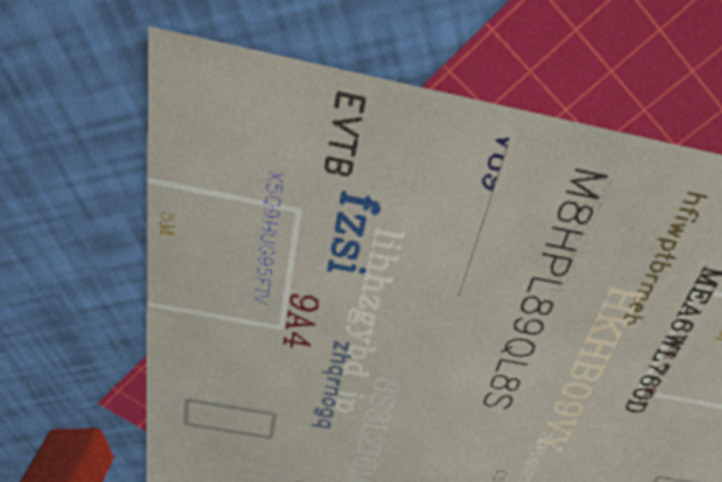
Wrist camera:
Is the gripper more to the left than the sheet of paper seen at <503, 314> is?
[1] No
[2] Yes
[2]
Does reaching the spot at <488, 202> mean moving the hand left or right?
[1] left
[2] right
[2]
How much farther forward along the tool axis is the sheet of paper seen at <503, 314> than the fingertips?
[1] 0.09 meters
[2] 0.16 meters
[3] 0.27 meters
[1]
